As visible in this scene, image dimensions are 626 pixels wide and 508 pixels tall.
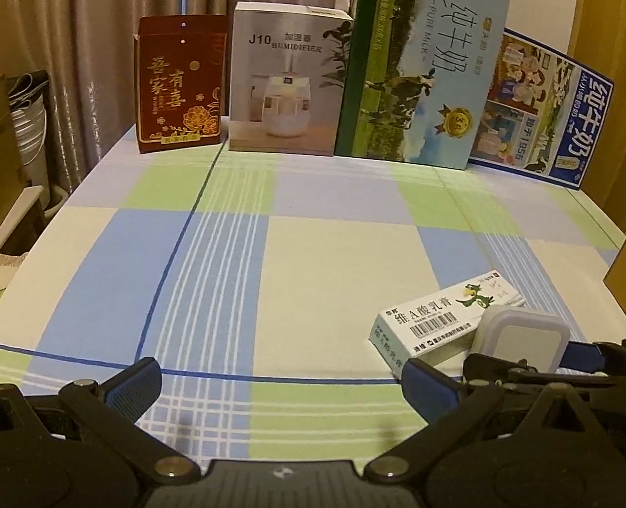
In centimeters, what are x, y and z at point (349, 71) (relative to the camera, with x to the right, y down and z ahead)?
(4.6, -21.5, 39.7)

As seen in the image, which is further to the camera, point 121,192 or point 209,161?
point 209,161

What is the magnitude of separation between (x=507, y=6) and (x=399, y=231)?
0.344 m

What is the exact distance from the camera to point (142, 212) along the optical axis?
1.046 feet

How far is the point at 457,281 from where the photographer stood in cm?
30.3

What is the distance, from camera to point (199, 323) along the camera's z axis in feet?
0.760

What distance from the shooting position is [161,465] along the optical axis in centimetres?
5.6

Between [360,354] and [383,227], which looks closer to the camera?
[360,354]

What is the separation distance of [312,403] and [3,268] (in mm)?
768

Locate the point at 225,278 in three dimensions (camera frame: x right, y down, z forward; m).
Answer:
(-0.065, 0.018, 0.269)

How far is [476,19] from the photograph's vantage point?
0.359m

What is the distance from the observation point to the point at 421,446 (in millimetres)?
66

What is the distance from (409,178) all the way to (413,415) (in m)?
0.318

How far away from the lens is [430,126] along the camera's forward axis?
0.454m

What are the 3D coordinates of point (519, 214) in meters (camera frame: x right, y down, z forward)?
(0.270, -0.053, 0.426)

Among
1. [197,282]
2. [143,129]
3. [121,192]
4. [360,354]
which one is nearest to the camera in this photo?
[360,354]

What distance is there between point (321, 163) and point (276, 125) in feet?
0.238

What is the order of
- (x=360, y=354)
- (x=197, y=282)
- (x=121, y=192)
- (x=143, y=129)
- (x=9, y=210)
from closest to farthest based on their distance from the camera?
(x=360, y=354), (x=197, y=282), (x=121, y=192), (x=143, y=129), (x=9, y=210)

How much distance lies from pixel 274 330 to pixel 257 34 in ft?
1.044

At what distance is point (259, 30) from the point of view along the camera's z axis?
1.153 feet

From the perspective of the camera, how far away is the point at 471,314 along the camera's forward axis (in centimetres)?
23.4

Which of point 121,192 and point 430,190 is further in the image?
point 430,190

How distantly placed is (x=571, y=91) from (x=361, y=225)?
460mm
